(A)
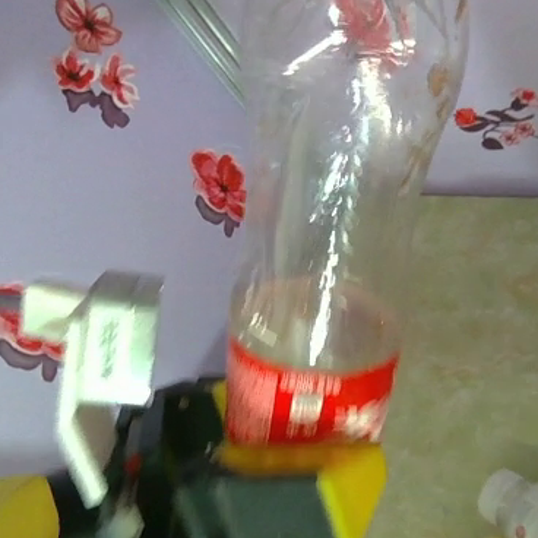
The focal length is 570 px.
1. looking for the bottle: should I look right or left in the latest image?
right
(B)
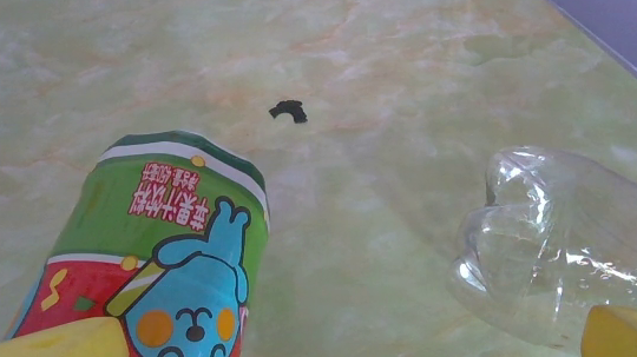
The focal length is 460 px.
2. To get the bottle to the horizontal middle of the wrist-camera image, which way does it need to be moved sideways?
right
